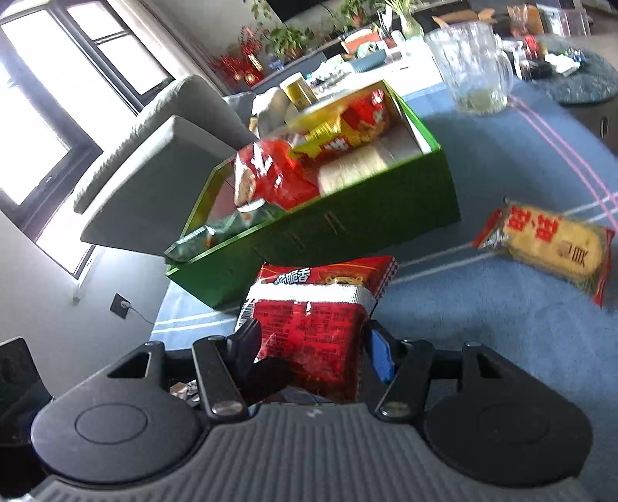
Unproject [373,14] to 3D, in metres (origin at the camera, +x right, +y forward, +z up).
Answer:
(0.483, 1.623, 1.907)

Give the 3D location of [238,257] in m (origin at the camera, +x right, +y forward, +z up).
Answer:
(-0.063, 0.242, -0.001)

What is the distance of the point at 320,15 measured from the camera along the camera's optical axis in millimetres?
1750

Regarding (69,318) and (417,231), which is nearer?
(417,231)

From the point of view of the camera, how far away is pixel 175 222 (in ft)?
2.523

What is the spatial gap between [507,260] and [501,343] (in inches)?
2.33

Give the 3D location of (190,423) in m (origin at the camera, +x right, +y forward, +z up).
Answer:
(-0.025, 0.048, -0.035)

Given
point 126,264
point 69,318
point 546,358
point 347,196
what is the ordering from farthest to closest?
point 126,264 > point 69,318 > point 347,196 > point 546,358

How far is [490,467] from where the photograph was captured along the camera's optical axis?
0.108 feet

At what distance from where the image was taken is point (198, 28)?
174.6cm

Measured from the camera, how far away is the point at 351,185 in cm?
18.7

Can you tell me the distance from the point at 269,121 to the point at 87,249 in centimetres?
99.2

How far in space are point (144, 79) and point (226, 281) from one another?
227.9 centimetres

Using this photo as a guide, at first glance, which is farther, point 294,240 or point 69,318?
point 69,318

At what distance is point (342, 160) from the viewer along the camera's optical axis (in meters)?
0.296

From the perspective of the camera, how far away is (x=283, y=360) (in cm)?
12.2

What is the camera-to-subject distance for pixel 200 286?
0.277 meters

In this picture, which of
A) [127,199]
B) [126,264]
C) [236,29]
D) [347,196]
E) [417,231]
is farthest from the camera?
[236,29]

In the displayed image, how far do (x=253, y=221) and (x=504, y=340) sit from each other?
195 millimetres

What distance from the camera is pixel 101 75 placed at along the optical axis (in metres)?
1.225

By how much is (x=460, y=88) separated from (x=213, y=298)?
14.18 inches

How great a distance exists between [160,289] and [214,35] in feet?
7.002

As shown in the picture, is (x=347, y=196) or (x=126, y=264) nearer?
(x=347, y=196)
